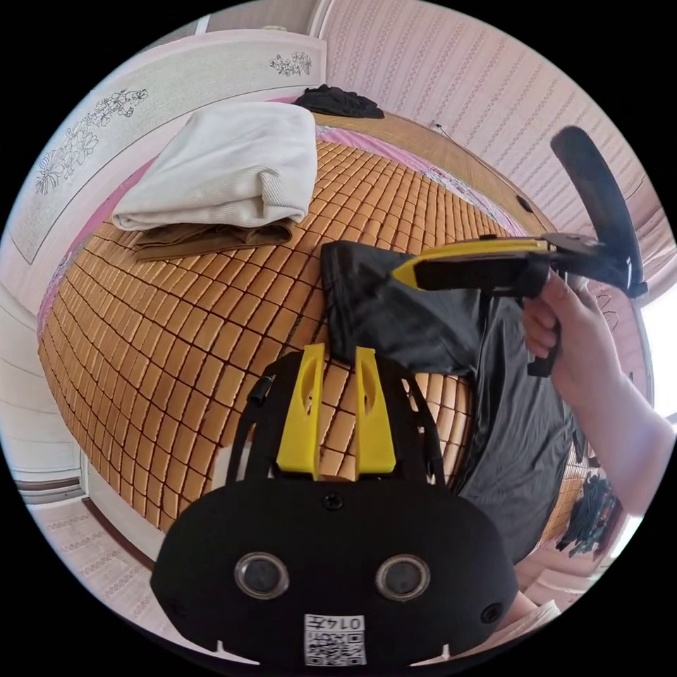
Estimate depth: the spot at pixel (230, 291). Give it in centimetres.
approximately 21.6cm
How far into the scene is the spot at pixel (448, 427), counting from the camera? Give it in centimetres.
approximately 22.6cm
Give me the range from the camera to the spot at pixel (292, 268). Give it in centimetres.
approximately 24.0cm
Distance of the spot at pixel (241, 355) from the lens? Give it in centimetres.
approximately 20.1cm
